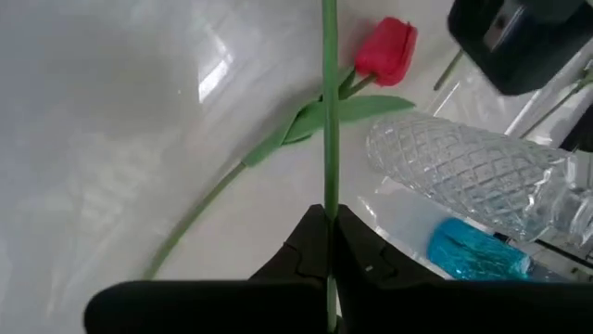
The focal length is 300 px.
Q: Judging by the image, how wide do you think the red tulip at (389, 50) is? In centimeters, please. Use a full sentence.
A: From the image, the width of the red tulip at (389, 50) is estimated at 3 centimeters.
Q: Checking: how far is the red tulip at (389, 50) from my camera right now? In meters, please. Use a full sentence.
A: The red tulip at (389, 50) is at a depth of 0.18 meters.
